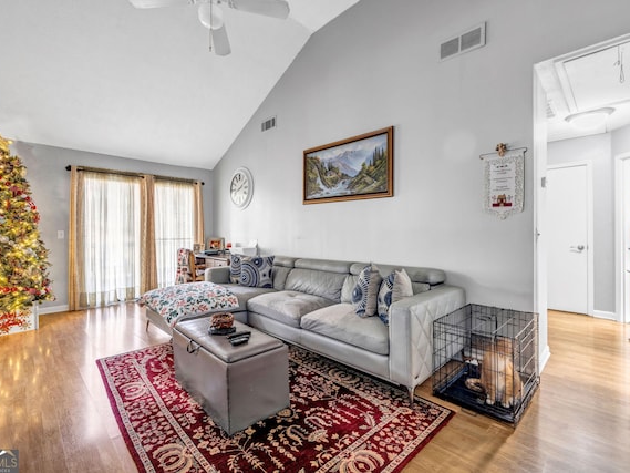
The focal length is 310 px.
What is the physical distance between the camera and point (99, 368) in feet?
8.96

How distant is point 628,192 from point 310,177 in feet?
12.9

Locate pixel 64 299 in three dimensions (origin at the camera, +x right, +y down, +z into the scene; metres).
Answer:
(-3.86, 0.97, 4.65)

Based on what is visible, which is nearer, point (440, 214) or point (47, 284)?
point (440, 214)

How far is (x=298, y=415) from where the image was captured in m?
2.04

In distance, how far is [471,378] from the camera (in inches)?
97.1

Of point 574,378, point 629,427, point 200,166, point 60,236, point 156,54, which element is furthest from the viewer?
point 200,166

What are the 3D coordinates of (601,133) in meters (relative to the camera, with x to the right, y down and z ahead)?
(3.71, -1.34, 4.21)

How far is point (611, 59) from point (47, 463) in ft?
14.8

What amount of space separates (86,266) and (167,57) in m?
3.39

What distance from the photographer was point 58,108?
3.94 meters

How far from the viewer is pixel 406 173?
10.8ft

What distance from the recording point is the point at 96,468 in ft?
5.16

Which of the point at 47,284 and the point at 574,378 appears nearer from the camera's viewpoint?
the point at 574,378

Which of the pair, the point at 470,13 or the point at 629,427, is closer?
the point at 629,427

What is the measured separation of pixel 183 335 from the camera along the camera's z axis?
2.29 meters

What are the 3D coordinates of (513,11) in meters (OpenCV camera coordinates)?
(1.61, -1.84, 2.62)

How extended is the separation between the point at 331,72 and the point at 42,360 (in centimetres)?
444

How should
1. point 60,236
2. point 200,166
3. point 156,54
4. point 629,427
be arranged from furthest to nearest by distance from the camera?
point 200,166 > point 60,236 > point 156,54 > point 629,427

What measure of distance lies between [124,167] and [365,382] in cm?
515

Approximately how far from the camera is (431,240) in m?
3.13

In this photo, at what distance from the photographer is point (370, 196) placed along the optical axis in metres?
3.60

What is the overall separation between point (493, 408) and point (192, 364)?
2.06 metres
